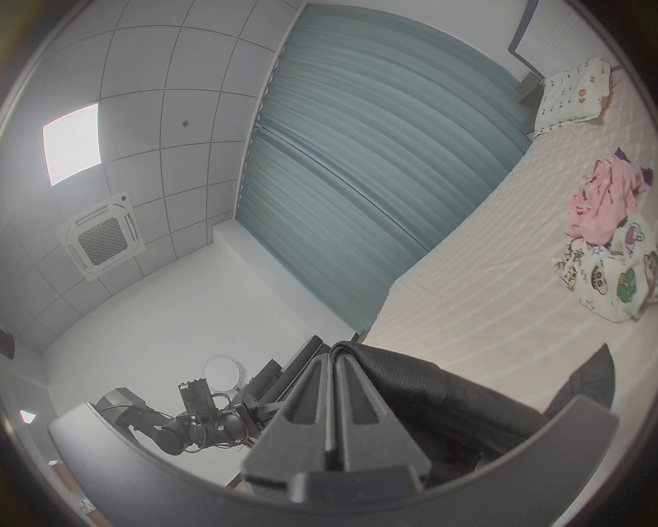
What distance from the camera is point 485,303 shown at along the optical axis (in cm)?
40.5

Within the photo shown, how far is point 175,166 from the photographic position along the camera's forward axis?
4.717 ft

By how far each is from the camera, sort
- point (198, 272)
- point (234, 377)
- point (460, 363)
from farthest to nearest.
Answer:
1. point (198, 272)
2. point (234, 377)
3. point (460, 363)

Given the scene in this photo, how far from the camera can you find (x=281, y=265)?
2750mm

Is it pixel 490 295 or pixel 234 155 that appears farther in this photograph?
pixel 234 155

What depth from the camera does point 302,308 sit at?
8.200ft

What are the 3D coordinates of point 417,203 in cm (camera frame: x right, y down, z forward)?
(78.0, -53.0, 140.5)

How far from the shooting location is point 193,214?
2.12 m

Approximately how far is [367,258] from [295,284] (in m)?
1.24

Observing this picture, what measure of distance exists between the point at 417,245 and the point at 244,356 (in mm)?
2460

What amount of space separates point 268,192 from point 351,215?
1236mm

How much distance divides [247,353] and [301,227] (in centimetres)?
182.3

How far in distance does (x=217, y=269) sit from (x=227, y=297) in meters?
0.54

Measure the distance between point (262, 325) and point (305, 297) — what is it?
0.75 m

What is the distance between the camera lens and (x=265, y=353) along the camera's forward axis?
7.215ft

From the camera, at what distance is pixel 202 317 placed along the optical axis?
2.10 m

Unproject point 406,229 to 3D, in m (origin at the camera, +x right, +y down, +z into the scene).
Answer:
(0.734, -0.327, 1.558)

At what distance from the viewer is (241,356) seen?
205.1 centimetres

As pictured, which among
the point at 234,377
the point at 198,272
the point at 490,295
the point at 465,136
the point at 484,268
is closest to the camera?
the point at 490,295

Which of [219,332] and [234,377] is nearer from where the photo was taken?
[234,377]

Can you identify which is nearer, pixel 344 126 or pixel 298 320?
pixel 344 126

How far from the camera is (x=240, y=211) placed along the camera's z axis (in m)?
2.76

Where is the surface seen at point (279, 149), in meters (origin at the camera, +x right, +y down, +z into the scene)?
(-0.580, -1.361, 1.847)
